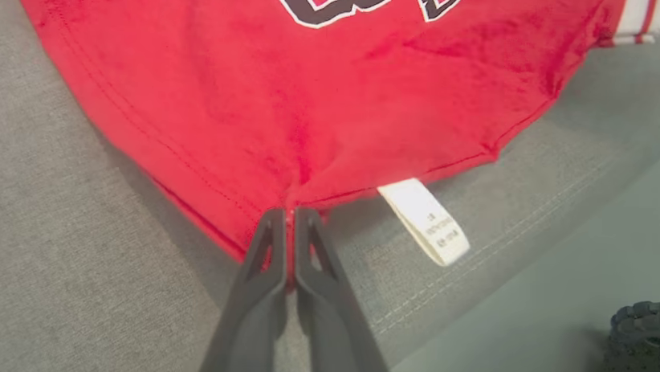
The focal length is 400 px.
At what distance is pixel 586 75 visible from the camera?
298 millimetres

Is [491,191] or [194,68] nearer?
[194,68]

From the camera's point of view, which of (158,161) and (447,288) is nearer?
(158,161)

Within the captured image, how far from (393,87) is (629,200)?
7.68 inches

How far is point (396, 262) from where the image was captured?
0.221 meters

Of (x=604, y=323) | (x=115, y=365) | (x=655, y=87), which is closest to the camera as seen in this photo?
(x=115, y=365)

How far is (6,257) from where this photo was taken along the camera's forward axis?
0.545 ft

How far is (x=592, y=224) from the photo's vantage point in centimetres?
27.1

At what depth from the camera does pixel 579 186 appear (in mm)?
274

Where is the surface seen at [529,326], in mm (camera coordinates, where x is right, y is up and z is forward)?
(113, -80, 237)

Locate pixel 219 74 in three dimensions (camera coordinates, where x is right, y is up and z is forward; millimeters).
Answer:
(-59, 59, 202)

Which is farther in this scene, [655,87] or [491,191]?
[655,87]

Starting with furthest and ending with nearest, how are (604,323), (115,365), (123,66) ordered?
(604,323), (123,66), (115,365)

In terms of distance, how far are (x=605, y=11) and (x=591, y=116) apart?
8.5 cm

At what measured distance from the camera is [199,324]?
182 mm

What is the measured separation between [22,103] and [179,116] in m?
0.087

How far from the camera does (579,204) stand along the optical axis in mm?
271

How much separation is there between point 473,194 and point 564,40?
108 millimetres

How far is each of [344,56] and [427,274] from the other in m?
0.132

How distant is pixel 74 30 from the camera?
0.670 ft

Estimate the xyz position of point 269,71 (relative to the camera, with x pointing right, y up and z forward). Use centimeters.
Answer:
(-3.4, 6.3, 21.0)

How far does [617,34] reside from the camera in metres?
0.216
